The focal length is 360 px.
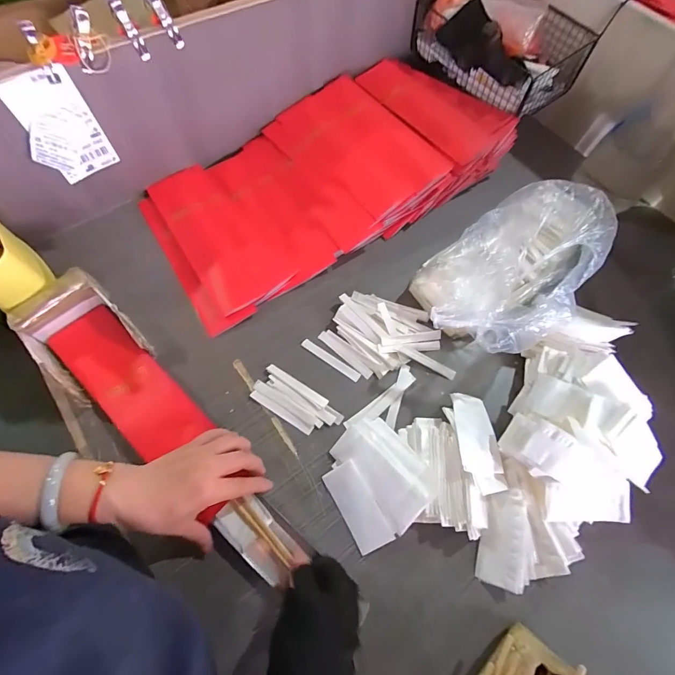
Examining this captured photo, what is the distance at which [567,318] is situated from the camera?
39.9 cm

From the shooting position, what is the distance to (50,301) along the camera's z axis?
1.423 ft

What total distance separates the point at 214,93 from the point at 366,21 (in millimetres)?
291

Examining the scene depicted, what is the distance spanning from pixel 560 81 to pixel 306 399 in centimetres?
68.8

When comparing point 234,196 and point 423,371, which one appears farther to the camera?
point 234,196

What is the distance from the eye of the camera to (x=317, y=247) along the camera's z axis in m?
0.542

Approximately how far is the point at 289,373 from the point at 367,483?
0.556 ft

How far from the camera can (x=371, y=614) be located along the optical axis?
382 millimetres

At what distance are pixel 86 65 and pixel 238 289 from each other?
0.309 meters

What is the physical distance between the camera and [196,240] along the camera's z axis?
0.548 metres

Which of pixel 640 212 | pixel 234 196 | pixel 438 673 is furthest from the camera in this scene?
pixel 640 212

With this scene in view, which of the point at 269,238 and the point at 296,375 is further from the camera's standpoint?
the point at 269,238

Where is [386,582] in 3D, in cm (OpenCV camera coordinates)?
(5.4, 27.0, 39.4)

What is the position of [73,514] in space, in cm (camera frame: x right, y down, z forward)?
(-23.0, 15.4, 31.1)

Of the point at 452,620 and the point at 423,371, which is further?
the point at 423,371

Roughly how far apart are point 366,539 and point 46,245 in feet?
2.019

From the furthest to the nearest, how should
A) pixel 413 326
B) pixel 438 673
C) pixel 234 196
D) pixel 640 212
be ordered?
pixel 640 212 → pixel 234 196 → pixel 413 326 → pixel 438 673

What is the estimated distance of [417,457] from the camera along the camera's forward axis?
41.9 centimetres

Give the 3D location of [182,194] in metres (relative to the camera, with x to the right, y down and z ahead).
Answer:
(-0.251, -0.232, 0.577)

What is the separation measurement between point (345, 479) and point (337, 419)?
73 mm

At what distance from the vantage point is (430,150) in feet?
1.788

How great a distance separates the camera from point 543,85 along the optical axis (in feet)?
1.871

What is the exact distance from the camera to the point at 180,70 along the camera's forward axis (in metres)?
0.490
